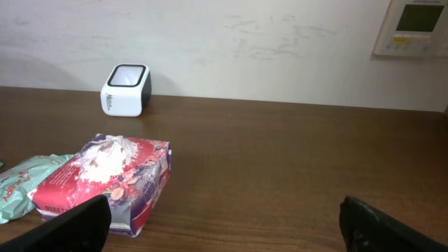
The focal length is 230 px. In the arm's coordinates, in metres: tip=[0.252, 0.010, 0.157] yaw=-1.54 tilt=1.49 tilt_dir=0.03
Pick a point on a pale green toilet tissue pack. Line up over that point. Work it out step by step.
Pale green toilet tissue pack: at (22, 178)
Where the gripper would land: below the image
Offset right in the image ≈ -0.253 m
Offset up in the image ≈ 0.152 m
Image right, in the arm's axes = (cos(yaw), sin(yaw)) = (cos(-1.54), sin(-1.54)) = (0.031, -1.000)
Image up, in the arm's axes = (-sin(yaw), cos(yaw)) = (1.000, 0.031)
Move = offset right * image right + offset up * image up = -0.253 * (0.031, -1.000) + 0.152 * (1.000, 0.031) = (0.144, 0.258) m
Goal = tip + move = (0.252, 0.010) + (0.144, 0.258) = (0.396, 0.268) m
Distance to move = sqrt(0.144^2 + 0.258^2) = 0.295 m
Lined up already (within 0.02 m)? 0.295 >= 0.02, so no
